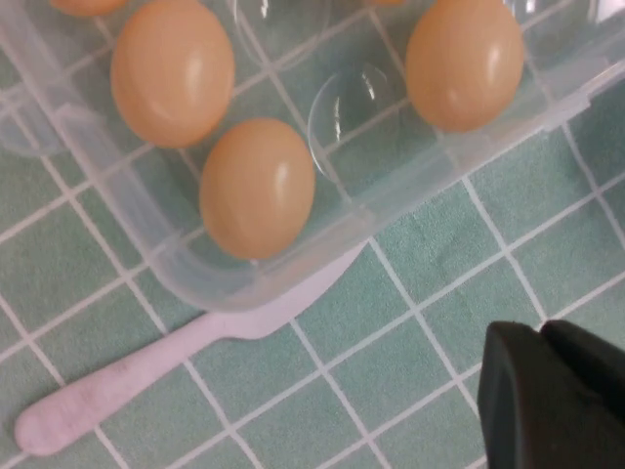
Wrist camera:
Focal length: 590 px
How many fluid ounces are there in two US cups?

16 US fluid ounces

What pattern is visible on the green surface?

A grid of pale lines, resembling tiles

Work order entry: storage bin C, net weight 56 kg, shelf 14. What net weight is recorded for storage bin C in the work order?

56 kg

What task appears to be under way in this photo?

Eggs appear to be in the process of being placed into or taken out of a container.

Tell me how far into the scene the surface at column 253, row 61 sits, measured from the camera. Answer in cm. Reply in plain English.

It's 23.7 centimetres away.

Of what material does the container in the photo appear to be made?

The container appears to be made of clear plastic.

